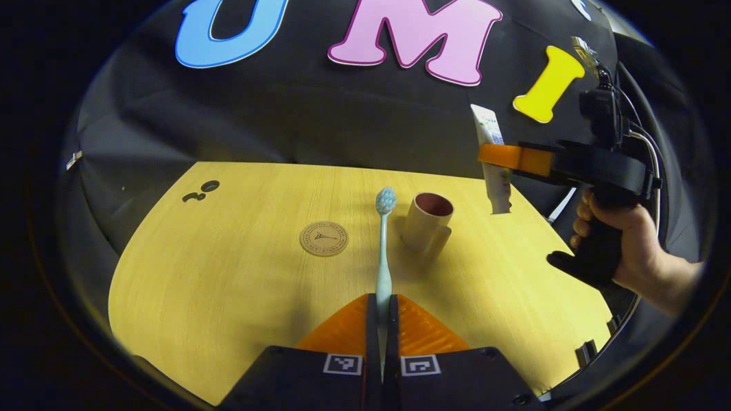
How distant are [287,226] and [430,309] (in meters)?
0.310

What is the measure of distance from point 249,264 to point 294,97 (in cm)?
40.7

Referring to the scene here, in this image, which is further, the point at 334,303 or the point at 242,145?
the point at 242,145

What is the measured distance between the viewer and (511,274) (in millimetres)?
366

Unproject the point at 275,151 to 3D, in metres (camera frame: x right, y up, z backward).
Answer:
(-0.253, 0.169, -0.560)

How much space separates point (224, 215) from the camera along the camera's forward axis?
408 millimetres

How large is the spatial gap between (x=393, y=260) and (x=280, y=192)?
1.059 feet

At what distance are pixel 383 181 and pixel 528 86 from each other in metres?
0.537

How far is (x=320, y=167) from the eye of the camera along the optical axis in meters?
0.640

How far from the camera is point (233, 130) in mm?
478

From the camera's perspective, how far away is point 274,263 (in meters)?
0.339

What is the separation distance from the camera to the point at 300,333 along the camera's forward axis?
24.2 cm

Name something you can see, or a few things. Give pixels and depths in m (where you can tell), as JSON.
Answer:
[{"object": "light wood-grain table", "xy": [221, 293], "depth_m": 0.263}, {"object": "toothbrush", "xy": [383, 252]}, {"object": "cup", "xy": [427, 221], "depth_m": 0.350}, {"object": "coaster", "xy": [323, 238], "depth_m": 0.402}]

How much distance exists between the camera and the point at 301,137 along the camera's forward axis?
53.3 centimetres

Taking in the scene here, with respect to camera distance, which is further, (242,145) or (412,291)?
(242,145)

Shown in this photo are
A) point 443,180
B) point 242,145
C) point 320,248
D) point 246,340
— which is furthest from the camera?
point 443,180

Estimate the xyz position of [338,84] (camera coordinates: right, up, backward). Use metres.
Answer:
(-0.067, 0.302, -0.417)

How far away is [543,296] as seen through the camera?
0.310 metres
